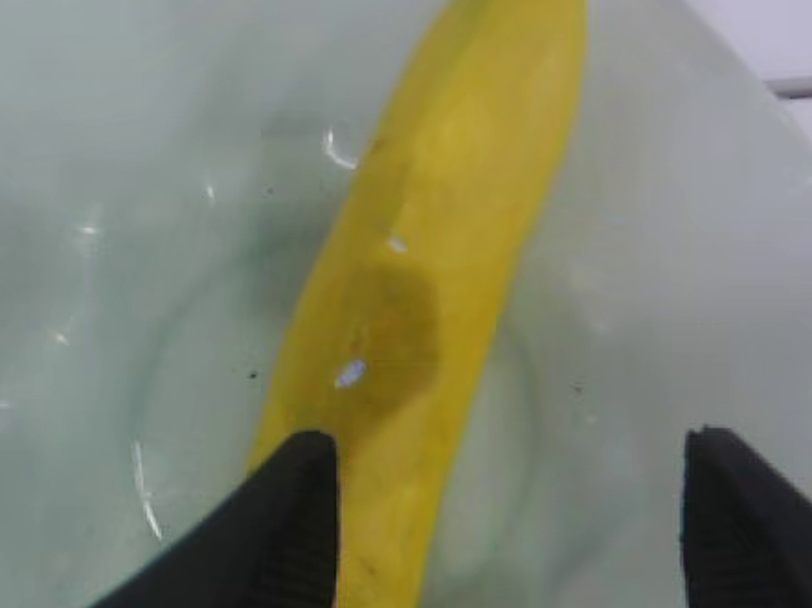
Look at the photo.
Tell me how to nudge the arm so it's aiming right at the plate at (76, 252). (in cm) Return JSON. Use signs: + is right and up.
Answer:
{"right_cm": -8.9, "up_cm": 0.6}
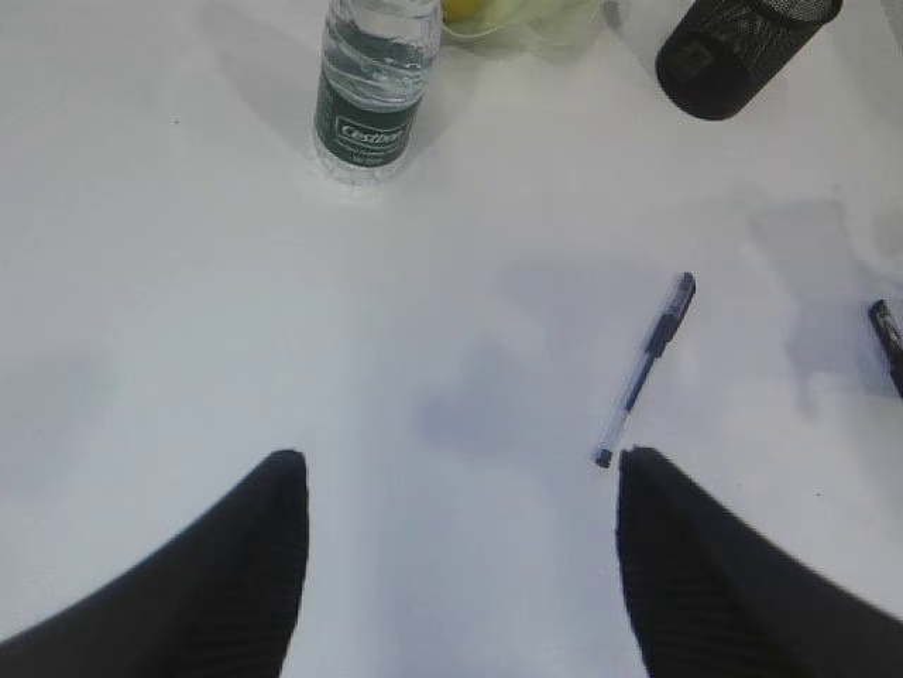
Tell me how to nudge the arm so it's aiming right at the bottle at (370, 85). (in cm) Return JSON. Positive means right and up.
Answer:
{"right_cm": -4.5, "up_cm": 5.5}
